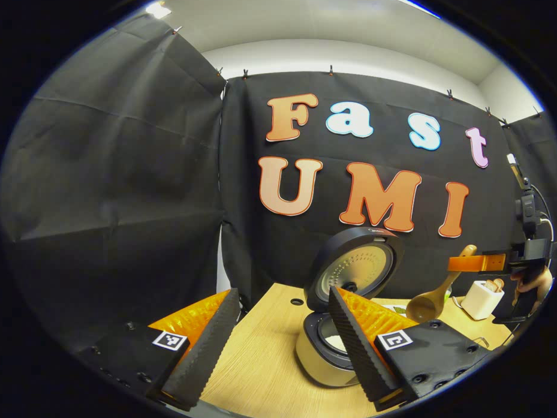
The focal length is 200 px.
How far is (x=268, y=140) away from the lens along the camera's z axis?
3.191 feet

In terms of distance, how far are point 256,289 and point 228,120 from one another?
1235 millimetres

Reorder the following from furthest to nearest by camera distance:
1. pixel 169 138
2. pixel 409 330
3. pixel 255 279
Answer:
pixel 255 279
pixel 169 138
pixel 409 330

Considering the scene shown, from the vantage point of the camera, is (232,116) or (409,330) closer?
(409,330)

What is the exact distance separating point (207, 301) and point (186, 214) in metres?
0.770

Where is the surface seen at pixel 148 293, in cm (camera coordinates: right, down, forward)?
(-51.8, 38.0, 56.5)

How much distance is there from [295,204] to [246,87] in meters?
0.924

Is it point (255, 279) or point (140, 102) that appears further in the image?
point (255, 279)

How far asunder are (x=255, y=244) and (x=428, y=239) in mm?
975

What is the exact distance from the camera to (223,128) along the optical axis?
1.021 metres

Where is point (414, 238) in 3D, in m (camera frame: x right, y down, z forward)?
(0.662, 0.162, 0.760)

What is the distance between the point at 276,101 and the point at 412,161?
827 mm

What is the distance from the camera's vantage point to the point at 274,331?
0.502 m

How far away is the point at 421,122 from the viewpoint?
0.712 metres

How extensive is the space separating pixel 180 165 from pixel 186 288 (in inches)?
26.10

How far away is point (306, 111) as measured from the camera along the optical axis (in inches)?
35.35

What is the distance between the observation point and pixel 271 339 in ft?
1.497

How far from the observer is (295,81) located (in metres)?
0.907

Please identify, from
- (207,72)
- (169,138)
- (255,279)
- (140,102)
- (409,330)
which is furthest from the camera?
(255,279)

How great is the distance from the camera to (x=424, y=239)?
29.20 inches

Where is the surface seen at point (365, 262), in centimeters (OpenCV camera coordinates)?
(19.8, 14.0, 39.1)

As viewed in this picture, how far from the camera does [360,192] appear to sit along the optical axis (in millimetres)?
832

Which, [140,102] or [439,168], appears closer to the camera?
[140,102]
